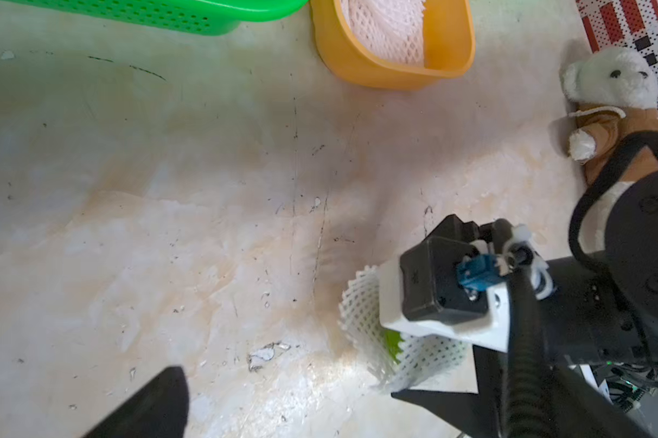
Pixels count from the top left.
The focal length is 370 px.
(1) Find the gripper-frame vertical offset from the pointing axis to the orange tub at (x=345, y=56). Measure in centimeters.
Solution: up by 3.5
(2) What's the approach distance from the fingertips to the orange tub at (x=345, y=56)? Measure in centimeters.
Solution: 26.1
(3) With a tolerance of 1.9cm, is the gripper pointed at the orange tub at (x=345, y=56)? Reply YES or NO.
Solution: NO
